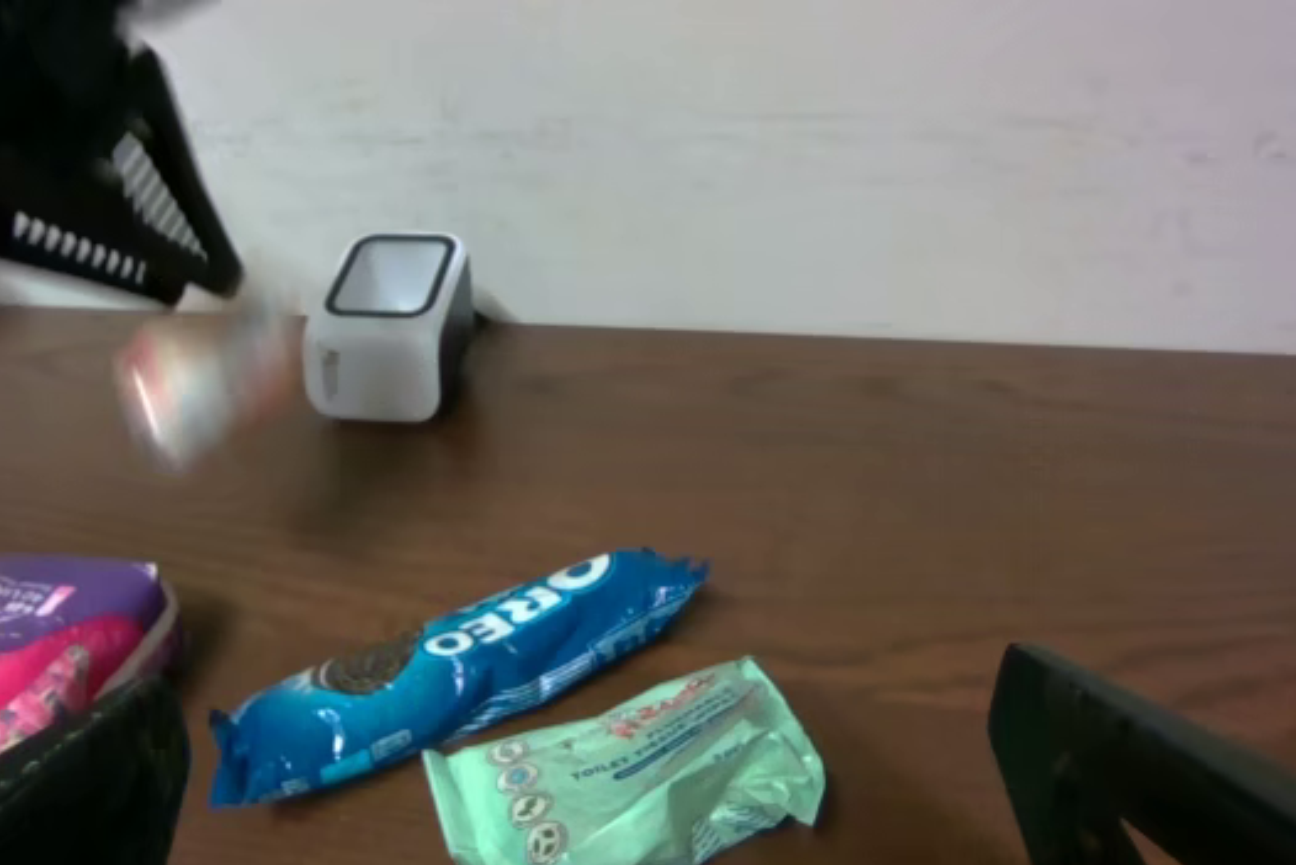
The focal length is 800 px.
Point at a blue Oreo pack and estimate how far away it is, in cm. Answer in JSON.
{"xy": [397, 698], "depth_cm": 27.4}
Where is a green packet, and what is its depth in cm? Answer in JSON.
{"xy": [595, 802], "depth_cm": 23.5}
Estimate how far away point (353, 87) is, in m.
0.56
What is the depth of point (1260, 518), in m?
0.39
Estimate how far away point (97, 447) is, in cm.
48.9
